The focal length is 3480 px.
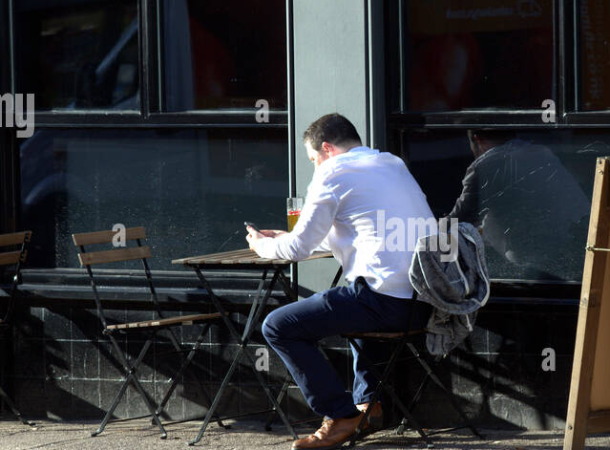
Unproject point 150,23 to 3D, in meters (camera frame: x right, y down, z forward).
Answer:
(-0.96, -1.25, 21.68)

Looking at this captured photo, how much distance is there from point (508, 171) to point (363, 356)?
1337mm

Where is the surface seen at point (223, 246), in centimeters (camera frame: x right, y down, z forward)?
(-50, 13, 2132)

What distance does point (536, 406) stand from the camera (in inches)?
767

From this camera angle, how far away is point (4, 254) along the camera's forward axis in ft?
69.3

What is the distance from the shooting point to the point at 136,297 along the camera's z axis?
2149 centimetres

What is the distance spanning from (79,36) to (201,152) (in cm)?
145

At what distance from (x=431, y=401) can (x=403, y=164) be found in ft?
5.81

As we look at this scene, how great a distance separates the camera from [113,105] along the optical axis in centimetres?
2208

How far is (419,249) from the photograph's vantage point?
18.2m

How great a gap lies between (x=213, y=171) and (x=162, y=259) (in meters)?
0.72

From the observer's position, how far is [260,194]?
21.1 m

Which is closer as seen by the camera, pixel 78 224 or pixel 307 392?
pixel 307 392

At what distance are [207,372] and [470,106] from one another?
8.47ft

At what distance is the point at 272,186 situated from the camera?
68.9ft

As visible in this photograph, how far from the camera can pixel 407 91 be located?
66.4ft

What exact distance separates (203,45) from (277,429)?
253 cm

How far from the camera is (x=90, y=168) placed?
2220cm

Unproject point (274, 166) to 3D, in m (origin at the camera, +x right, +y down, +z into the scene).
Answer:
(-0.18, -0.35, 20.96)

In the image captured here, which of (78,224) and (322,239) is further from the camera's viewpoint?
(78,224)
